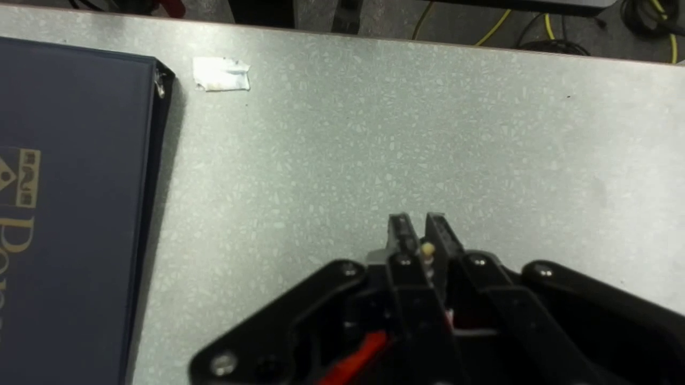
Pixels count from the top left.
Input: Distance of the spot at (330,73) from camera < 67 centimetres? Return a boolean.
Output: true
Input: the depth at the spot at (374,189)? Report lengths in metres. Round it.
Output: It's about 0.30 metres away.
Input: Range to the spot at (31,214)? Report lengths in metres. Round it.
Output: Maybe 0.25 metres.
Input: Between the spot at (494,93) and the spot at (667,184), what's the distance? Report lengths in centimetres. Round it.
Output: Roughly 16 centimetres.
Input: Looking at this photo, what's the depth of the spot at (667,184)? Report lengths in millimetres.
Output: Depth: 312 millimetres.
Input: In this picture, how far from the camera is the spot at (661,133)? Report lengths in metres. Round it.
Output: About 0.31 metres from the camera.
